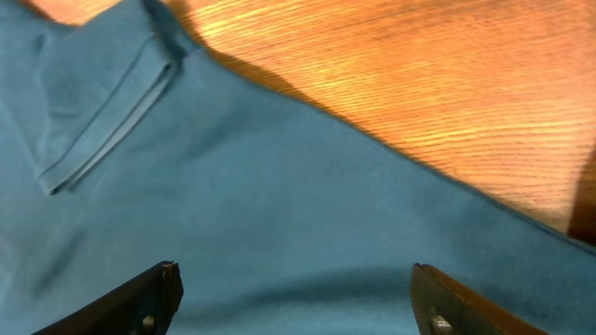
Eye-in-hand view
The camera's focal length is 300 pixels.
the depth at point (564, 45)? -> 16 cm
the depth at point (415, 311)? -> 9 cm
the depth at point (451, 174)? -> 18 cm
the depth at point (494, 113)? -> 17 cm
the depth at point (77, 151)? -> 25 cm
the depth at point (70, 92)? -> 25 cm
